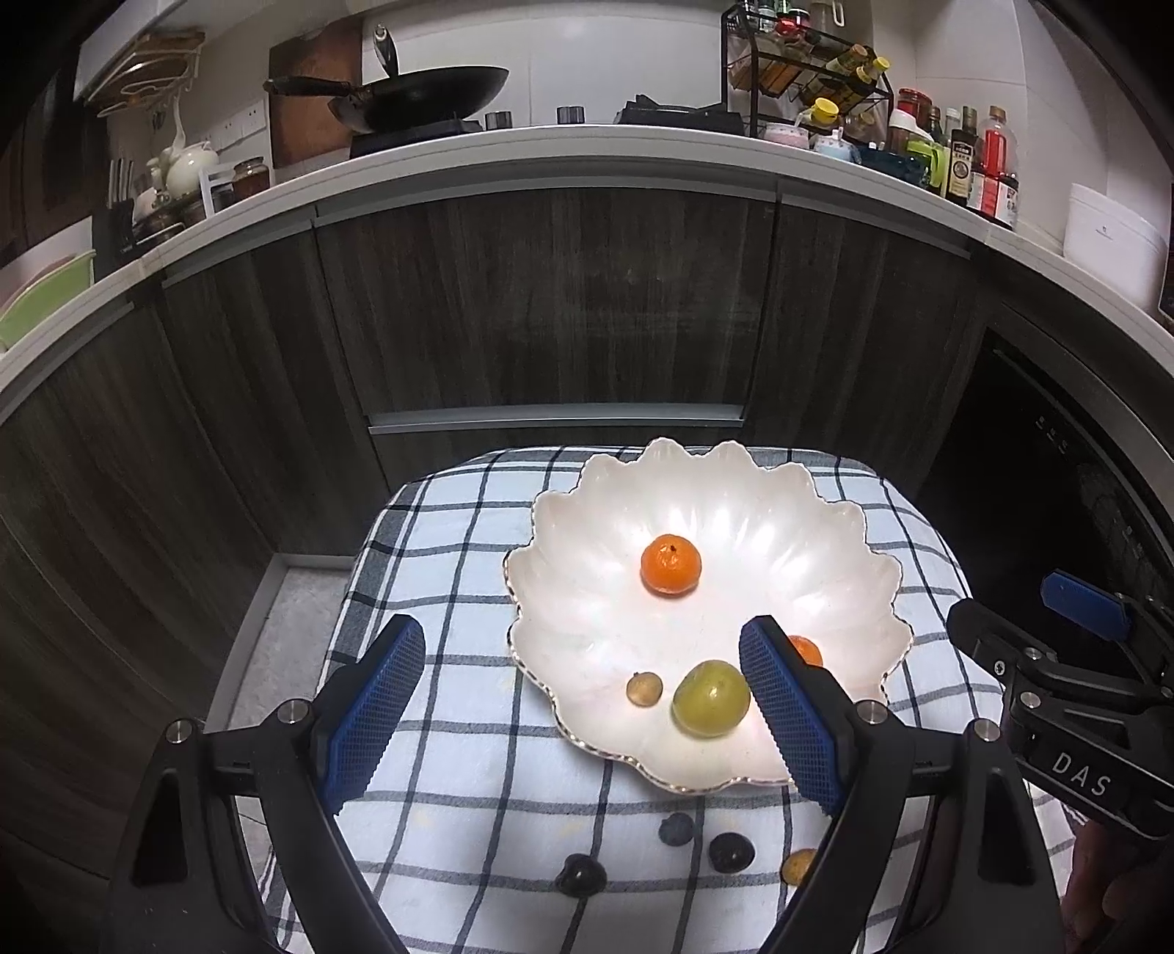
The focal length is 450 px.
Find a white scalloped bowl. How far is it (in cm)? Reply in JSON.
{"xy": [789, 555], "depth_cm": 35.4}
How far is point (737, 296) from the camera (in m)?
0.521
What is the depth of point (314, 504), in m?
0.776
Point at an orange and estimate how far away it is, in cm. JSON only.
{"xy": [670, 564], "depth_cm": 32.6}
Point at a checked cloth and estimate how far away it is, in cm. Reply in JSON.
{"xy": [467, 823], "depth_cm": 22.1}
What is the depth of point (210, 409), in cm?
60.7
